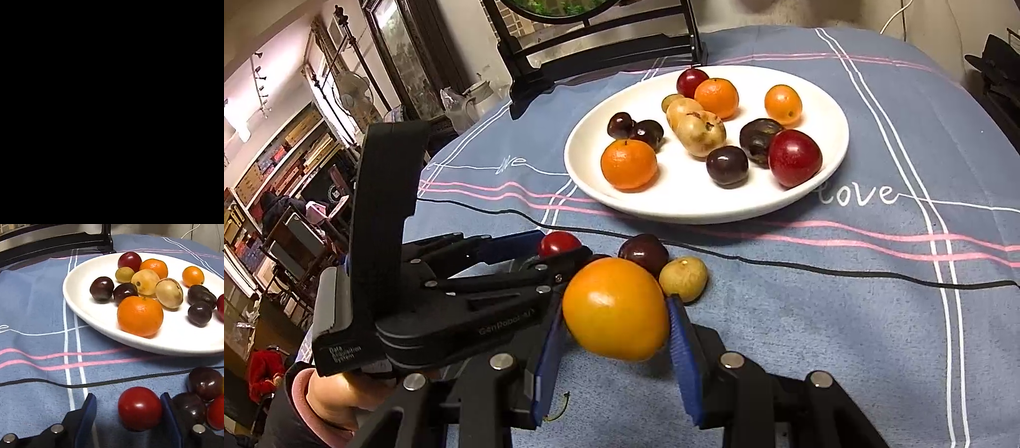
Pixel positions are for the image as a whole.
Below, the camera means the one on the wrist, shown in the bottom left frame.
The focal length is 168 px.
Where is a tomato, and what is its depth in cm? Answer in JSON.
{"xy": [140, 408], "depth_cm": 10.0}
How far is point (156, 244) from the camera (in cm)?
41.1
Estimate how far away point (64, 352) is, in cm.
15.7
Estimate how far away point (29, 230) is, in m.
0.253
